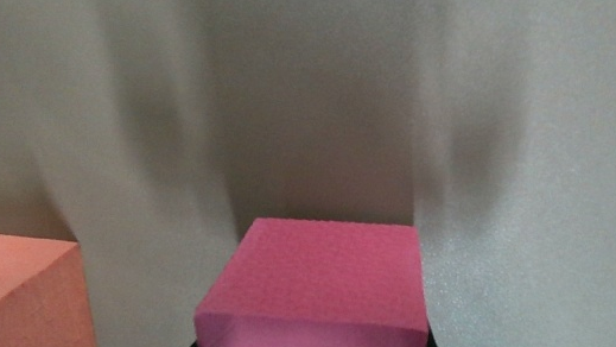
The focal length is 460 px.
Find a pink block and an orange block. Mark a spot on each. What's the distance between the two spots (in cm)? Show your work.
Pink block: pixel (312, 319), depth ≈ 11.3 cm
Orange block: pixel (30, 317), depth ≈ 17.1 cm
Offset across the image ≈ 11.3 cm
Depth offset = 17.1 - 11.3 = 5.8 cm
Total distance = sqrt(offset across the image^2 + depth offset^2) = sqrt(11.3^2 + 5.8^2) = 12.7 cm
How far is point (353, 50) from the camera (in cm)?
15.6
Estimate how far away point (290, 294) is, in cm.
12.3
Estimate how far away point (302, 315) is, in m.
0.114
